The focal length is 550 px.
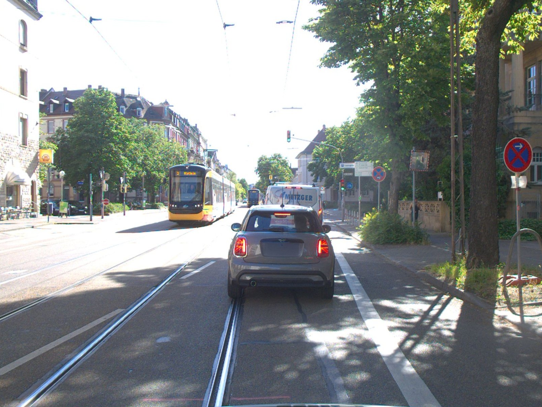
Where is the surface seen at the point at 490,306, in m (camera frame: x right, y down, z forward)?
(3.50, 1.57, 8.61)

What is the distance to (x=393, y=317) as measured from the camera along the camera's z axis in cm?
741

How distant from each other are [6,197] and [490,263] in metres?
35.8

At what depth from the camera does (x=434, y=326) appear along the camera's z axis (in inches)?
278

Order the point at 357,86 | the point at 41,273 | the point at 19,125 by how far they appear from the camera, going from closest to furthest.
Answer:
the point at 41,273, the point at 357,86, the point at 19,125

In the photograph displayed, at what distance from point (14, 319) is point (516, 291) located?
761 centimetres

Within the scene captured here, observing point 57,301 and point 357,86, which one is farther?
point 357,86

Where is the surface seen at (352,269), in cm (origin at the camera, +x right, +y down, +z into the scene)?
(191, 147, 1282)

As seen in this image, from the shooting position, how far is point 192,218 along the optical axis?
31.3 metres

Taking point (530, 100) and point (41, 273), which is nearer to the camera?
point (41, 273)

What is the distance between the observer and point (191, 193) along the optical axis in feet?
107

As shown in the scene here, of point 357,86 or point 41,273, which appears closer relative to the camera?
point 41,273

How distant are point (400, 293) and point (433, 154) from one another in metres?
15.8

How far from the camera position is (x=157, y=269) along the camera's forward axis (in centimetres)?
1237

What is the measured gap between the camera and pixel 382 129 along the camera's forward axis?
20046mm

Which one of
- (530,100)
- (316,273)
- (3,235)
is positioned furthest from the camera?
(530,100)

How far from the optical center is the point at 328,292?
27.8ft

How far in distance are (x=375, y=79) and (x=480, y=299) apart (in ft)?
38.4

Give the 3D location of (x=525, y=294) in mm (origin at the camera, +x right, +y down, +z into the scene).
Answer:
(4176, 1416, 8836)

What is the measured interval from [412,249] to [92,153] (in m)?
50.0

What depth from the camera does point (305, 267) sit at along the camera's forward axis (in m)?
8.19

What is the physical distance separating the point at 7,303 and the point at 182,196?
932 inches

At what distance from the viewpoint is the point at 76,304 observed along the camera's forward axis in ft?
27.0
